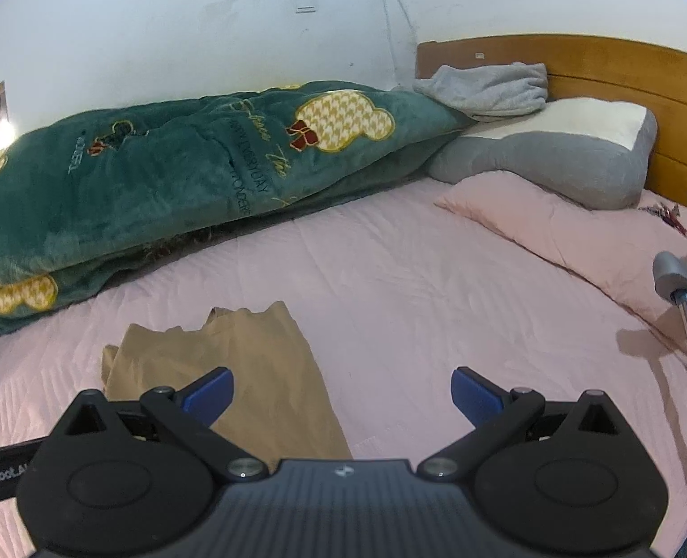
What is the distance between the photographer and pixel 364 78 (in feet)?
3.971

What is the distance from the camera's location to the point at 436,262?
526 mm

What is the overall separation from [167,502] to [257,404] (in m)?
0.280

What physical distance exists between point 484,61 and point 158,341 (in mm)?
1227

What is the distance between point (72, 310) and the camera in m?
0.509

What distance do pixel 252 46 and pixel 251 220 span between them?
0.767 metres

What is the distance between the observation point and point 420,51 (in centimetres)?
116.3

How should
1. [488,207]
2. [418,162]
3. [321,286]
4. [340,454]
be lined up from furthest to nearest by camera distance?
[418,162], [488,207], [321,286], [340,454]

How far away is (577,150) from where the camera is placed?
496 millimetres

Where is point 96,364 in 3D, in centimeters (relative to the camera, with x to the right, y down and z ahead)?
(-36.8, 12.5, 37.6)

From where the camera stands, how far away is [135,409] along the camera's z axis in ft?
0.242

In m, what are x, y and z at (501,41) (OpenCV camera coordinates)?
(0.520, -0.787, 0.780)

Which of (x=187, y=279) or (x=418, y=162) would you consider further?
(x=418, y=162)

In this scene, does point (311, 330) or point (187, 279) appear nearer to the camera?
point (311, 330)

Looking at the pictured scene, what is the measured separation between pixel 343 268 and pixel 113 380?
386mm

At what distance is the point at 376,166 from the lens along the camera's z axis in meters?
0.818

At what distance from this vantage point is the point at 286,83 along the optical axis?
1.103 meters

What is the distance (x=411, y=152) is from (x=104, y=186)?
0.760 m

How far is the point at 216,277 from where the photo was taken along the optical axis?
1.846 ft

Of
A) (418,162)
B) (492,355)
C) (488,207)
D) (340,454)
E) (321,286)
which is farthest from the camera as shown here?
(418,162)

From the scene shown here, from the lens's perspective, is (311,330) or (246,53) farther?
(246,53)

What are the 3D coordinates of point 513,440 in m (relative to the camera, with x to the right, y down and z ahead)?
(0.041, 0.038, 0.064)

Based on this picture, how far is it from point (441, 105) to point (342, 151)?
1.207 feet
